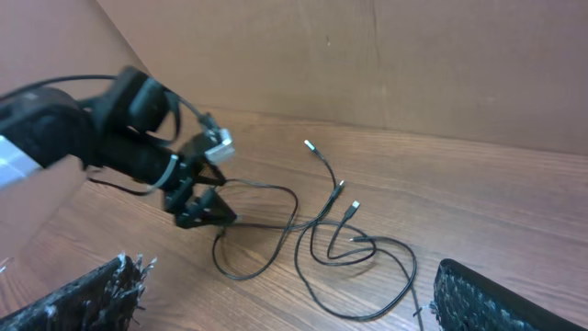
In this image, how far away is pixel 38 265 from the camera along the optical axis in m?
0.803

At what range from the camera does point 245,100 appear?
0.889m

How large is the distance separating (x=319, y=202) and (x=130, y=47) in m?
0.857

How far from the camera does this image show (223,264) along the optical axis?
0.618m

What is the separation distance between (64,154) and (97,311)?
31.8 cm

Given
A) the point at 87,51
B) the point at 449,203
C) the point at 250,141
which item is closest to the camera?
the point at 449,203

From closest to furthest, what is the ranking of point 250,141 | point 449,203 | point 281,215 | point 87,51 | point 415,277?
point 415,277, point 449,203, point 281,215, point 250,141, point 87,51

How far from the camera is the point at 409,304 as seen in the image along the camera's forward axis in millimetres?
467

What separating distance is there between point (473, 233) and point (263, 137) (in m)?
0.540

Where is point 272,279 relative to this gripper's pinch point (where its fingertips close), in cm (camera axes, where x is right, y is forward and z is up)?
(-3.6, 47.0, -18.3)

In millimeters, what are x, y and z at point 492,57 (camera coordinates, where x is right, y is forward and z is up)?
(319, 466, 168)

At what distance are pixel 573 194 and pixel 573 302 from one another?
7.12 inches

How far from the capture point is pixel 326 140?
744 millimetres

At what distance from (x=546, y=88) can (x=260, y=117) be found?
64.9 cm

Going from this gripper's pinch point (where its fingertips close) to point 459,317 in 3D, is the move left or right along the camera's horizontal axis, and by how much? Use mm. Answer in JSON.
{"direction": "right", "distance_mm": 48}

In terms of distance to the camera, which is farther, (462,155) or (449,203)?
(462,155)

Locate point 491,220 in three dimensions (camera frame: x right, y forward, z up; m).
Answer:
(0.341, 0.504, -0.096)

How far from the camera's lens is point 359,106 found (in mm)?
686

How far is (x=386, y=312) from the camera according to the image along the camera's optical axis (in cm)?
47.0

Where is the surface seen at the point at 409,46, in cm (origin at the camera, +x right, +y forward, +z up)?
(20.6, 51.9, 20.6)

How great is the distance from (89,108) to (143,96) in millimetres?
68

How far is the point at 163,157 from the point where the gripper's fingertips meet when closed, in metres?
0.347

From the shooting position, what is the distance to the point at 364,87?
2.095 ft

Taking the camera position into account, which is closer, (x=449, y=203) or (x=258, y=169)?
(x=449, y=203)

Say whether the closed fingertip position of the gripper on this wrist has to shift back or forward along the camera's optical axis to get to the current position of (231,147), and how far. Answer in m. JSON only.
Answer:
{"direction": "forward", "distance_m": 0.317}

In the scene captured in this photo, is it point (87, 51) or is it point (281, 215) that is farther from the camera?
point (87, 51)

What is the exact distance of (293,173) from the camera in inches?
27.97
